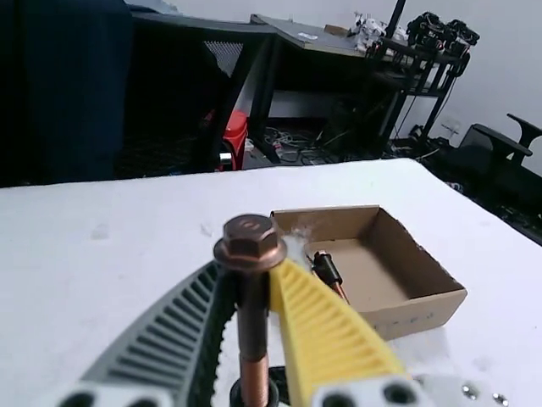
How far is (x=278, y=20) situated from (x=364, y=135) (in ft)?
2.644

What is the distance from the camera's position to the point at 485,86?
2.261m

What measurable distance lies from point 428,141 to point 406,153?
263mm

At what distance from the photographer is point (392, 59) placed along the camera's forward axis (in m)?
2.077

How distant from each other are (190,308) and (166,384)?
0.022 metres

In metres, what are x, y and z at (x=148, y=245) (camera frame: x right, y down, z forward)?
(-0.107, 0.043, 0.356)

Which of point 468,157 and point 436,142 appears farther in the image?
point 436,142

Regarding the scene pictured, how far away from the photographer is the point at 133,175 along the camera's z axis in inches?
23.93

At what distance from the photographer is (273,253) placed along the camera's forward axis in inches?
4.44

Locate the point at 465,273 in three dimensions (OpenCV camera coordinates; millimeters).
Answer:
(235, 86, 451)

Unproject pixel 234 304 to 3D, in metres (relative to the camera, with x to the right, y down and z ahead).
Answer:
(-0.009, 0.031, 0.113)

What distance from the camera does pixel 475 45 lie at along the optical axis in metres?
2.144

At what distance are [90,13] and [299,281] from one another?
1.263ft

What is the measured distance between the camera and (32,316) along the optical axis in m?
0.275

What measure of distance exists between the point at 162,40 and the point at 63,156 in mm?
184

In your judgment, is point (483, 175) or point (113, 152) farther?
point (483, 175)

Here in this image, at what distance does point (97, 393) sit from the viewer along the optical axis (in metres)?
0.074

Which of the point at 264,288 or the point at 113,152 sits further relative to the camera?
the point at 113,152

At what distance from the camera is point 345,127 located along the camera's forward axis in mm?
2230

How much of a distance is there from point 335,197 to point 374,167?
0.471 ft

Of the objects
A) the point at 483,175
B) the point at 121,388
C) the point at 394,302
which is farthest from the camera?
the point at 483,175

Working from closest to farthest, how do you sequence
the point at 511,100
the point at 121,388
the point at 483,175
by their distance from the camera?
the point at 121,388
the point at 483,175
the point at 511,100

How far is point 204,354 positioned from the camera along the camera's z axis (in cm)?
8.7
